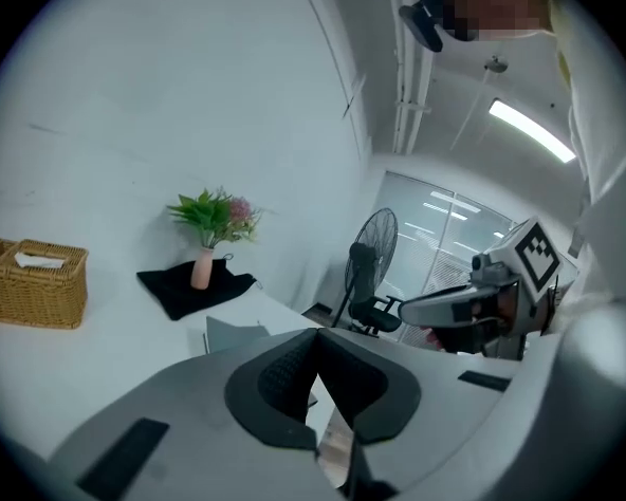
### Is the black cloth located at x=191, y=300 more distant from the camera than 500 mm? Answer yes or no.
No

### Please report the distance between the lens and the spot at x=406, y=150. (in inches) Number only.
77.5

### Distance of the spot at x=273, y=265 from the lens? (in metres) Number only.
1.002

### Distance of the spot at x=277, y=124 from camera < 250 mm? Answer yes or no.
No

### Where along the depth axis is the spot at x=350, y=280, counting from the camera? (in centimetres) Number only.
132.9

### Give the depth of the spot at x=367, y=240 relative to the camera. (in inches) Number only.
48.0

